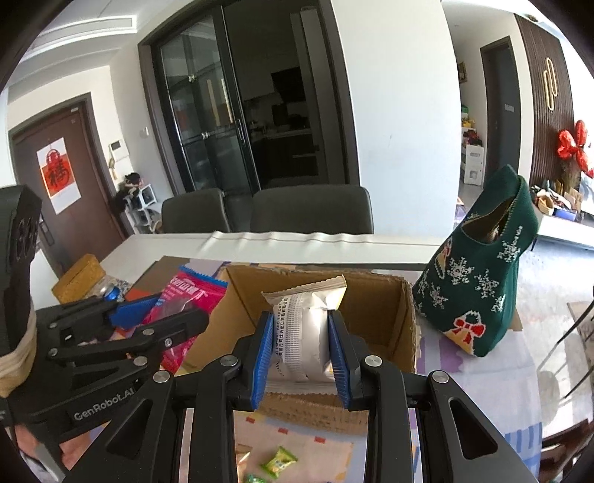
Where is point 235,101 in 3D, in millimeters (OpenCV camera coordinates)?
(-432, -1020, 1220)

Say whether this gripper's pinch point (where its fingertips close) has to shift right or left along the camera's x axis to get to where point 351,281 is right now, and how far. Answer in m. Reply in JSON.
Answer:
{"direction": "right", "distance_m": 0.055}

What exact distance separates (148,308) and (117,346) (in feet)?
0.217

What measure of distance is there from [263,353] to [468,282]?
0.267 m

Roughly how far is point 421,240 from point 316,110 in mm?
1188

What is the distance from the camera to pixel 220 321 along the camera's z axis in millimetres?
284

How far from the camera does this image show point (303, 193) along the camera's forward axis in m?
0.641

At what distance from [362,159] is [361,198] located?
69.9 cm

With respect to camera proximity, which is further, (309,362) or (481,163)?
(481,163)

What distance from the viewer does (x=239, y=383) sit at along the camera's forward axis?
0.227 ft

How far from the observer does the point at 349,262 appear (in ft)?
1.664

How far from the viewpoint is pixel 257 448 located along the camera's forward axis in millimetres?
217

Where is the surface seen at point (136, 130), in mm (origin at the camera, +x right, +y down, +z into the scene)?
(-1483, -1129, 1438)

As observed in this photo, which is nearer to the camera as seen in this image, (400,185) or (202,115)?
(400,185)

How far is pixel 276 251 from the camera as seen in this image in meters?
0.590

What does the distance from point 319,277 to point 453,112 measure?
1.214 meters

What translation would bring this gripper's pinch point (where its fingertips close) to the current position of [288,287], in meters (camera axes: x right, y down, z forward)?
(-0.016, 0.002, 0.151)

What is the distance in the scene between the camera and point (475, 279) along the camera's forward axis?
22.3 centimetres

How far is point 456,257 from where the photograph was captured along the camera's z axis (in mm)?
228

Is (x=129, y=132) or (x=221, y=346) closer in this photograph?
(x=221, y=346)

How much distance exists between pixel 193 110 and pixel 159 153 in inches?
18.91

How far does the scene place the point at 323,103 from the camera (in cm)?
117.9

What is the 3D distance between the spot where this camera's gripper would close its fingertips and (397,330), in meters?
0.174

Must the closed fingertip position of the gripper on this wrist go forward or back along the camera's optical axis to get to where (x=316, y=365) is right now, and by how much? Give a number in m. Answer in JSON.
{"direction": "back", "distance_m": 0.027}

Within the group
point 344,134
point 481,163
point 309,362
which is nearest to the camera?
point 309,362

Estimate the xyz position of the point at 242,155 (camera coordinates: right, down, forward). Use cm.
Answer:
(-40.6, -70.2, 145.2)

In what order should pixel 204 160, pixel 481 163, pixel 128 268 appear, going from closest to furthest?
pixel 128 268 → pixel 204 160 → pixel 481 163
